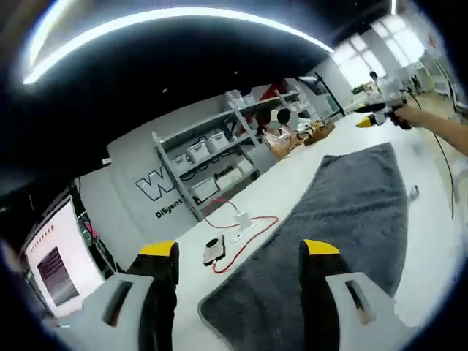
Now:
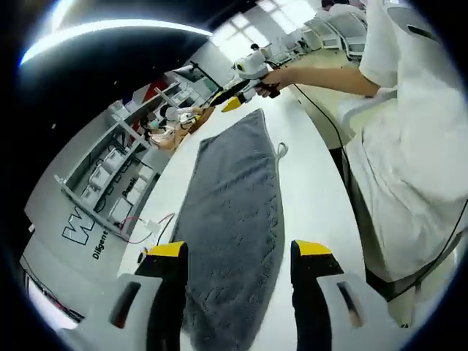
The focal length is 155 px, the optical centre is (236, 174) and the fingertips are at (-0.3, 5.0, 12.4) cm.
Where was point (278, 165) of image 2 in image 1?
[408, 208]
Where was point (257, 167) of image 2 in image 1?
[389, 203]
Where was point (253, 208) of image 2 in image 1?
[379, 245]
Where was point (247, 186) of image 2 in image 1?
[375, 219]
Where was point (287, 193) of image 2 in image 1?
[413, 239]
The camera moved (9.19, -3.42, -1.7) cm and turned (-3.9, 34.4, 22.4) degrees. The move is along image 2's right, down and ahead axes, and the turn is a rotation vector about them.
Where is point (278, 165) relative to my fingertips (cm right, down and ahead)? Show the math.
Same point in image 1: (408, 208)
Lens distortion: too large to triangulate
Depth by eye: about 29.8 cm
Right of the camera = (x - centre x) * depth / focal length = (278 - 236) * 29.8 / 155 = 8.1 cm
Down from the camera = (y - centre y) * depth / focal length = (165 - 174) * 29.8 / 155 = -1.7 cm
From the fingertips = (right, down, depth) - fingertips = (8.1, -1.7, 29.8) - (-0.3, 5.0, 12.4) = (8.4, -6.7, 17.4) cm
If I closed now, would that point be between the fingertips? no
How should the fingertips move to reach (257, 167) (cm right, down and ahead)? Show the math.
Same point in image 1: (389, 203)
Lens distortion: too large to triangulate
Depth by eye: about 33.4 cm
Right of the camera: about 4.6 cm
Down from the camera: about -1.7 cm
From the fingertips = (right, down, depth) - fingertips = (4.6, -1.7, 33.4) - (-0.3, 5.0, 12.4) = (4.9, -6.7, 21.0) cm
If I closed now, would that point be between the fingertips? no
